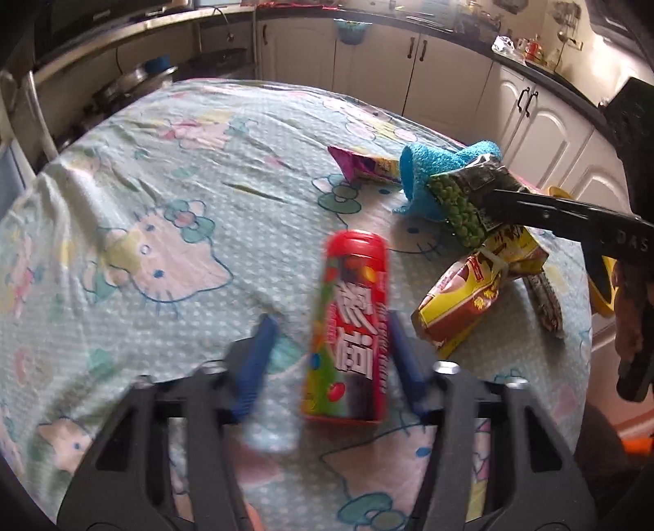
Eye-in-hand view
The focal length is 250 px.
Question: Estimate how far from the lens the purple wrapper near <364, 163> is. Answer in cm. Just the number.
Answer: 17.4

Question: Is the red candy tube near <347, 327> at less than 6.6 cm from the camera?
Answer: no

Question: Please tell me the depth of pixel <229, 244> as seen from the camera. Answer in cm. Just the number.
Answer: 14.9

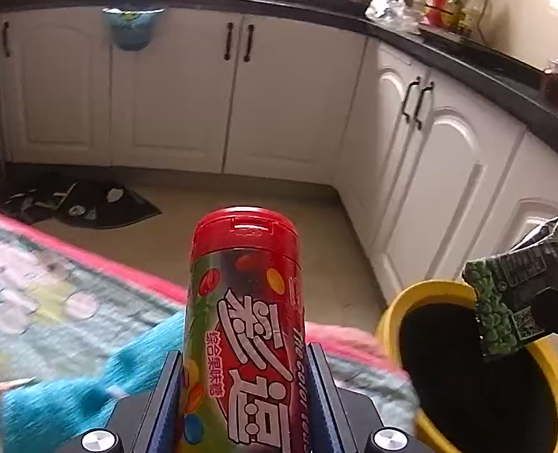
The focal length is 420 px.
Question: Estimate how far from the lens the candy tube near <245, 367> is. Answer in cm. Just the number.
Answer: 9.5

Question: Is pixel <434, 145> at less than 200 cm from the camera?
Answer: yes

Question: Please tell me the depth of pixel <199, 122> as seen from the camera. Answer in cm. Just the number.
Answer: 139.4

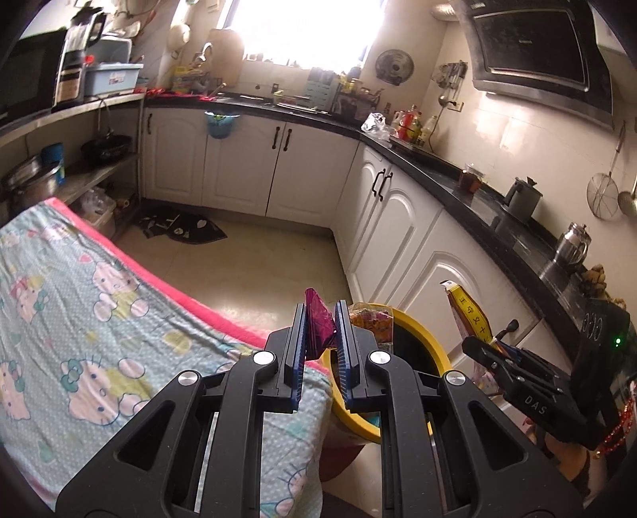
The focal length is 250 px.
Question: Estimate how far from the lens the yellow-rimmed bin near <418, 338> is. Answer in cm. Just the number.
Answer: 45.0

Question: Is the shiny magenta wrapper near <317, 326> at less than 5.2 cm from the camera?
Answer: no

Question: Please tell me the depth of pixel <137, 202> as seen from the camera. Answer in cm. Just the number.
Answer: 119.0

